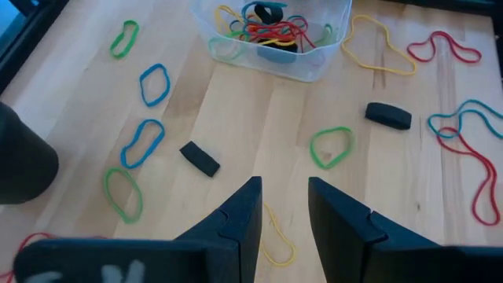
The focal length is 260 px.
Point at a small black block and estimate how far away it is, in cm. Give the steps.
Position in the image: (198, 157)
Opposite edges: (184, 146), (215, 172)
Size in the image = sqrt((215 - 184)^2 + (172 - 146)^2) = 40 px
Actual size ≈ 5.1 cm
Depth = focal length * actual size / size in the image = 260 * 5.1 / 40 = 33.1 cm
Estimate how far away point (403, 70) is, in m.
0.382
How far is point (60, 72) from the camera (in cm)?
38.0
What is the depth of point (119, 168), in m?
0.323
